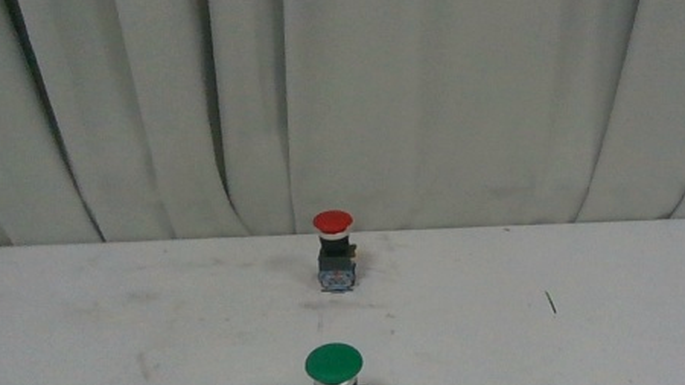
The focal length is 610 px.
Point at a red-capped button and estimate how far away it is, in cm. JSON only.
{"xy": [331, 222], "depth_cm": 57.7}
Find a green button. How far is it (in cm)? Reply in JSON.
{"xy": [334, 364], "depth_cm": 39.6}
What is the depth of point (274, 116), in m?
0.62
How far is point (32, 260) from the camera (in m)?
0.68
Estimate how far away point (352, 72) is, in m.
0.59
